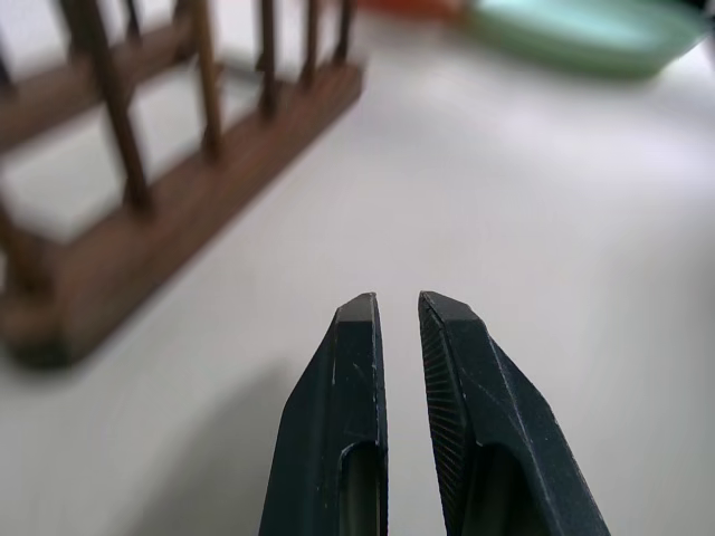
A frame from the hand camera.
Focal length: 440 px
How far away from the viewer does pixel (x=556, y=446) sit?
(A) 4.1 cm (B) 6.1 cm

(B) 6.1 cm

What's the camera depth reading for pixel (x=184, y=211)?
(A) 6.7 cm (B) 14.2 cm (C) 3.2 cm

(B) 14.2 cm

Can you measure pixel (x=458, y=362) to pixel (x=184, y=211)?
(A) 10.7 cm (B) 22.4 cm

(A) 10.7 cm

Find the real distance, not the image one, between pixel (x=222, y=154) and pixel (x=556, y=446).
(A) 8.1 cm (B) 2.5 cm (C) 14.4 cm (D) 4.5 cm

(C) 14.4 cm

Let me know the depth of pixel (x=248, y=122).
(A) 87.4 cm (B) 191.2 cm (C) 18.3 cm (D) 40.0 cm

(C) 18.3 cm

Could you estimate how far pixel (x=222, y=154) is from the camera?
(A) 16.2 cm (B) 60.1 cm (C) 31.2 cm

(A) 16.2 cm

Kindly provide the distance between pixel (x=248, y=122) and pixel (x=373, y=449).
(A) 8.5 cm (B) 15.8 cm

(B) 15.8 cm

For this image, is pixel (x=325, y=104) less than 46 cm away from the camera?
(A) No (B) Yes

(B) Yes

